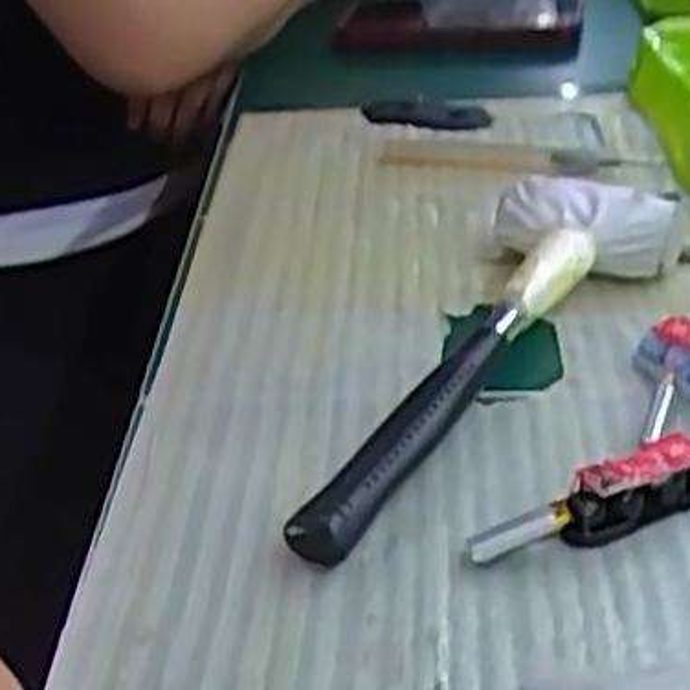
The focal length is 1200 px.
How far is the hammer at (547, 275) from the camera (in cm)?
46.7
